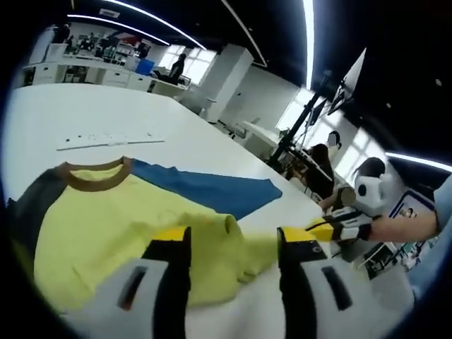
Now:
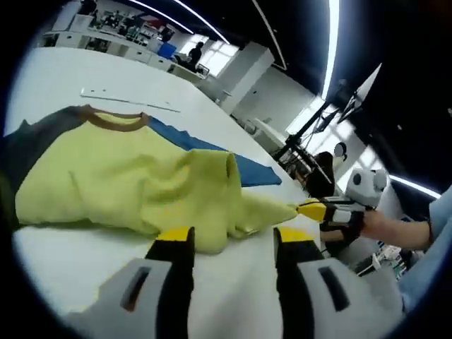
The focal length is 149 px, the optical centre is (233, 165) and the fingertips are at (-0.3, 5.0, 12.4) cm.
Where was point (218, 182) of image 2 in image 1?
[219, 238]
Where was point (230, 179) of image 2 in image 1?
[230, 234]
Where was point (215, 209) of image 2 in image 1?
[222, 263]
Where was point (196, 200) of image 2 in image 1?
[202, 262]
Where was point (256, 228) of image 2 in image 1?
[263, 267]
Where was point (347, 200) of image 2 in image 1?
[353, 212]
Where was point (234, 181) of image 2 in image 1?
[234, 234]
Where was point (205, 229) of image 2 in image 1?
[216, 282]
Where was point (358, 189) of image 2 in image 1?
[364, 201]
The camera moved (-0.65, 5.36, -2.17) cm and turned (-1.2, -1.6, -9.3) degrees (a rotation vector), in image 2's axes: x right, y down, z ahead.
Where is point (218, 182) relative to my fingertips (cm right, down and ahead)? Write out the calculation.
Same point in image 1: (219, 238)
Lens distortion: too large to triangulate
Estimated depth ≈ 15.7 cm
Right of the camera = (x - centre x) · depth / focal length = (218 - 233) · 15.7 / 149 = -1.6 cm
Down from the camera = (y - centre y) · depth / focal length = (182 - 165) · 15.7 / 149 = 1.8 cm
From the fingertips = (right, down, depth) - fingertips = (-1.6, 1.8, 15.7) - (-0.3, 5.0, 12.4) = (-1.3, -3.2, 3.3) cm
Is that point where the fingertips would close? no
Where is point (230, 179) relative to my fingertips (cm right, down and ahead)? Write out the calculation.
Same point in image 1: (230, 234)
Lens distortion: too large to triangulate
Estimated depth ≈ 16.3 cm
Right of the camera = (x - centre x) · depth / focal length = (230 - 233) · 16.3 / 149 = -0.3 cm
Down from the camera = (y - centre y) · depth / focal length = (179 - 165) · 16.3 / 149 = 1.5 cm
From the fingertips = (right, down, depth) - fingertips = (-0.3, 1.5, 16.3) - (-0.3, 5.0, 12.4) = (0.0, -3.5, 3.9) cm
Is that point where the fingertips would close? no
